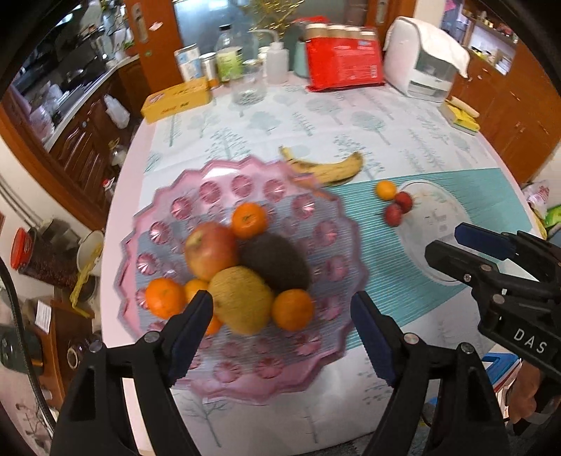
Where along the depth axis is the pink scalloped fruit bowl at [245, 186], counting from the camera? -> 27.6 cm
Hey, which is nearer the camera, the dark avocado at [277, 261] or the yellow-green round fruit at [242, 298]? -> the yellow-green round fruit
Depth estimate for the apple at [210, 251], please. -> 21.9 cm
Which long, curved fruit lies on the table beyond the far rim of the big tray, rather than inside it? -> A banana lies on the table just beyond the tray's far rim.
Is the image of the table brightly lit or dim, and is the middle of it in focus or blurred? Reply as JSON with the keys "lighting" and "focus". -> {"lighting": "bright", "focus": "in focus"}
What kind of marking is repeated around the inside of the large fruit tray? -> Dark pink oval motifs
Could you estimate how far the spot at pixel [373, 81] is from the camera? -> 48.9 cm
